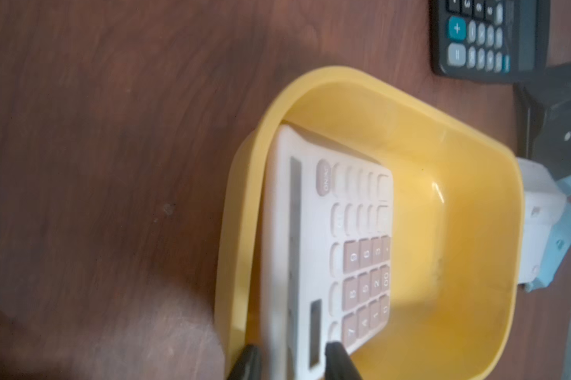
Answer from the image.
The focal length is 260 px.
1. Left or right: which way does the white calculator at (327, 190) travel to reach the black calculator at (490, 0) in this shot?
right
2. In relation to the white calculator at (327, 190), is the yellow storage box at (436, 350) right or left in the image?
right
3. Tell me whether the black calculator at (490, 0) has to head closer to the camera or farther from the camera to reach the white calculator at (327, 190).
closer
